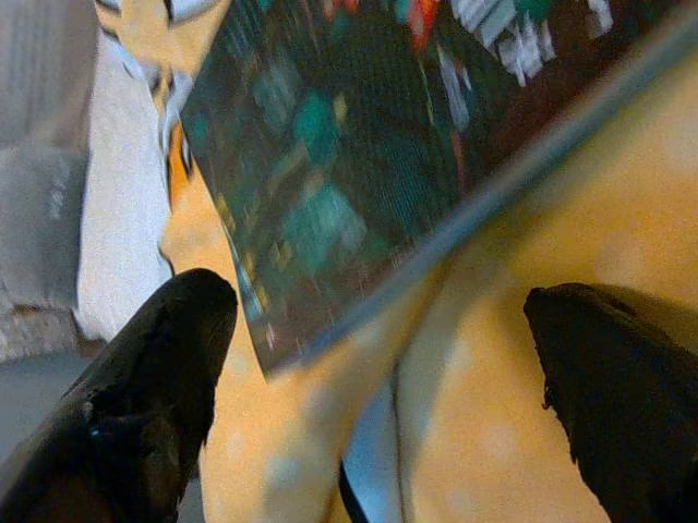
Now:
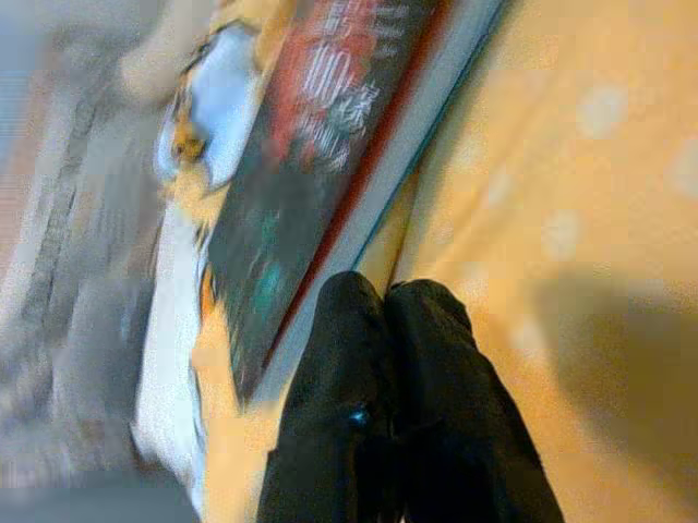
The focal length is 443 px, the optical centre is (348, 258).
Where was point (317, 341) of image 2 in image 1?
on the gripper
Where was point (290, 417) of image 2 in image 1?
on the gripper
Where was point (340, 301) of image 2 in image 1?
on the gripper
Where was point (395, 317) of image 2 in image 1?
on the gripper
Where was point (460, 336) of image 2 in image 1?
on the gripper
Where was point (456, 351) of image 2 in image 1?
on the gripper
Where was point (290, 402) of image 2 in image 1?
on the gripper
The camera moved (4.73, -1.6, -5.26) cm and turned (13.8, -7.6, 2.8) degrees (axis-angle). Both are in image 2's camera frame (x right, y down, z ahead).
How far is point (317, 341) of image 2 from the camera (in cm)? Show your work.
In image 1: it moves with the camera, so can't triangulate
Depth: about 7.5 cm
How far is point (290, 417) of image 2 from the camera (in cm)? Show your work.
In image 1: it moves with the camera, so can't triangulate
Depth: about 6.6 cm
